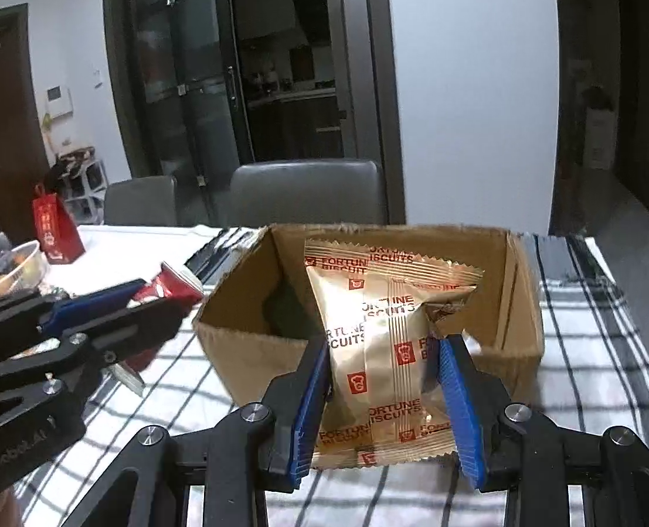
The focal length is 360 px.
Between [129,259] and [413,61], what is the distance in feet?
3.50

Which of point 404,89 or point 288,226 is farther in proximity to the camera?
point 404,89

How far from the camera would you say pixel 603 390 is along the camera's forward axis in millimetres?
263

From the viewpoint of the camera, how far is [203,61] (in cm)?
146.6

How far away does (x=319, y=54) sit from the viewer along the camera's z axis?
326.2 centimetres

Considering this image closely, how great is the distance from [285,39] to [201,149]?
2300 millimetres

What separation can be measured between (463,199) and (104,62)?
2018 mm

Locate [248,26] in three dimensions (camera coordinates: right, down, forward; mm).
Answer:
(-892, -2428, 3127)

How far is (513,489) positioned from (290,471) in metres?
0.05

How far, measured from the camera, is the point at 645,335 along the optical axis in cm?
101.2

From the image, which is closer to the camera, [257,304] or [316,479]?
[316,479]

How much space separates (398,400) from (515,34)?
1.27 meters

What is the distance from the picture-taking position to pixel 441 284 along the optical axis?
12.4 centimetres

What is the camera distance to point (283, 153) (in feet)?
11.68

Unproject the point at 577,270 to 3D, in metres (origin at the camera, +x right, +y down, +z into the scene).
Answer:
(0.359, 0.014, 0.426)

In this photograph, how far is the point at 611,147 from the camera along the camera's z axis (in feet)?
7.64

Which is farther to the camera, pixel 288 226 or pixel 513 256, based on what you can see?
pixel 288 226

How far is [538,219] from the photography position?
3.991ft

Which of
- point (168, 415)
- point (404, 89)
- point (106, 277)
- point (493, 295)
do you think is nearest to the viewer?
point (493, 295)

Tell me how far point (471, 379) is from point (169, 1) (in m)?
2.01

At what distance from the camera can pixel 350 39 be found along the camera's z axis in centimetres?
128.1

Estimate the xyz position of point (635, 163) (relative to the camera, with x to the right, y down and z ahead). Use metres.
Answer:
(2.399, -0.777, 1.966)

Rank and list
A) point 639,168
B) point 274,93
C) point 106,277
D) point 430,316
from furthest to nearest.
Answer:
point 274,93, point 639,168, point 106,277, point 430,316
